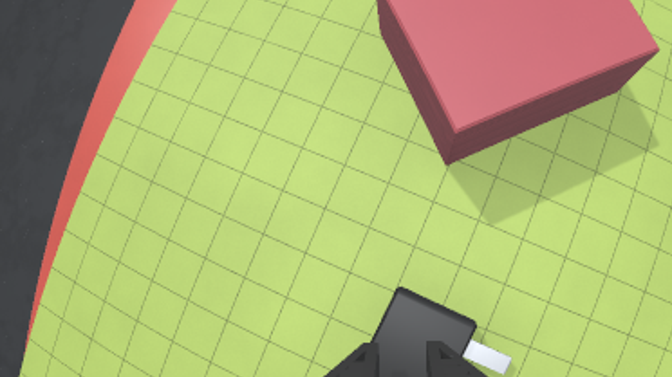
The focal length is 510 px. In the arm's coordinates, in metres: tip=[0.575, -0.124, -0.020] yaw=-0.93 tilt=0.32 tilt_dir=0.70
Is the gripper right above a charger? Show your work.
Charger: pixel (409, 352)
Where the gripper would land: (403, 348)
Offset right in the picture ≈ 0.002 m
Offset up in the picture ≈ -0.001 m
Picture right, in the arm's axes = (cos(yaw), sin(yaw)) = (cos(-0.93), sin(-0.93)) = (0.598, -0.802)
Picture up, in the arm's axes = (-sin(yaw), cos(yaw)) = (0.802, 0.598)
Move = offset right × picture right + offset up × picture up = 0.002 × (0.598, -0.802) + (-0.001) × (0.802, 0.598) = (0.000, -0.002) m
New position = tip + move = (0.575, -0.124) + (0.000, -0.002) = (0.575, -0.126) m
Length of the move = √(0.000² + (-0.002)²) = 0.002 m
Lined up (within 0.02 m)? 0.002 < 0.02, so yes
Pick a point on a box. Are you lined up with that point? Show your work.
Box: pixel (508, 33)
Where the gripper would land: (403, 348)
Offset right in the picture ≈ 0.034 m
Offset up in the picture ≈ 0.094 m
Picture right, in the arm's axes = (cos(yaw), sin(yaw)) = (cos(-0.93), sin(-0.93)) = (0.598, -0.802)
Picture up, in the arm's axes = (-sin(yaw), cos(yaw)) = (0.802, 0.598)
Move = offset right × picture right + offset up × picture up = 0.034 × (0.598, -0.802) + 0.094 × (0.802, 0.598) = (0.096, 0.029) m
New position = tip + move = (0.575, -0.124) + (0.096, 0.029) = (0.671, -0.095) m
Length of the move = √(0.096² + 0.029²) = 0.100 m
Lined up (within 0.02 m)? 0.100 ≥ 0.02, so no
